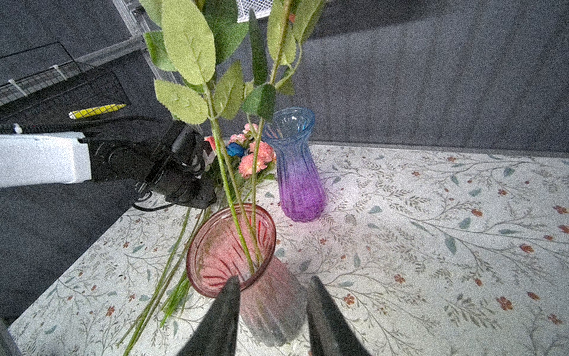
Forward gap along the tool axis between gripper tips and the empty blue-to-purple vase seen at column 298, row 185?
The empty blue-to-purple vase seen at column 298, row 185: 27.2 cm.

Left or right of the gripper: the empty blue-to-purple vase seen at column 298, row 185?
Right, as far as I can tell.

